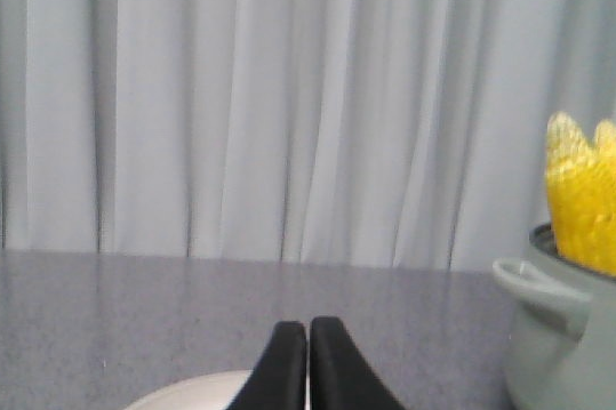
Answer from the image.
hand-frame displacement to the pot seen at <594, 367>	Right by 169 millimeters, down by 131 millimeters and forward by 171 millimeters
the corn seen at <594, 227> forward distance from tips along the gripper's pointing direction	229 millimeters
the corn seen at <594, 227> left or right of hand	Right
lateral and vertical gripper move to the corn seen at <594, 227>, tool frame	Right by 186 millimeters and down by 68 millimeters
